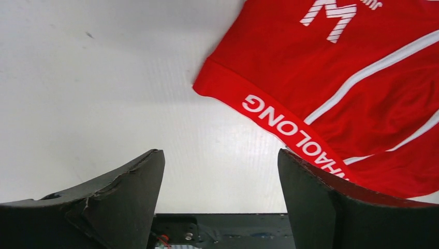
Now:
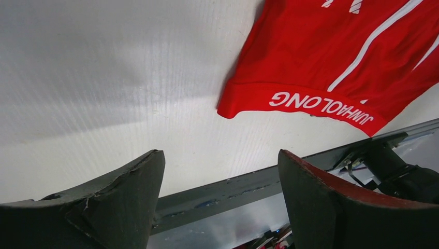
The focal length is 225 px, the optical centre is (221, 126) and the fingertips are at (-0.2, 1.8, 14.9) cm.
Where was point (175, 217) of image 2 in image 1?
[233, 239]
